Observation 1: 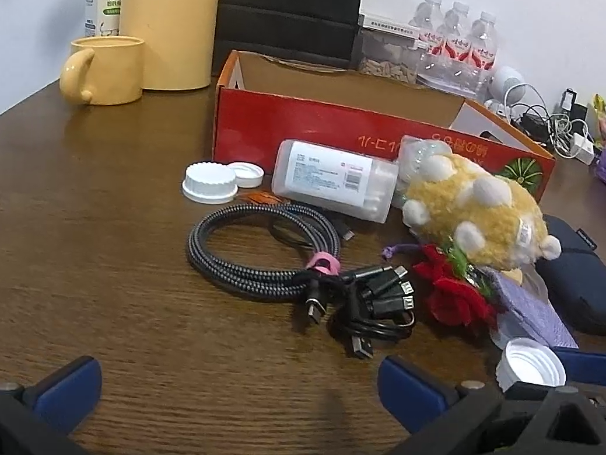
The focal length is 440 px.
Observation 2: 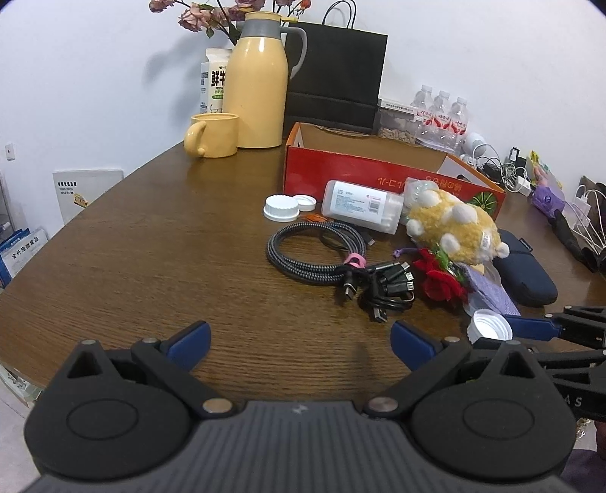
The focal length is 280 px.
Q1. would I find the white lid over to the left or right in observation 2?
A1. right

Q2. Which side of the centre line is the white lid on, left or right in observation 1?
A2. right

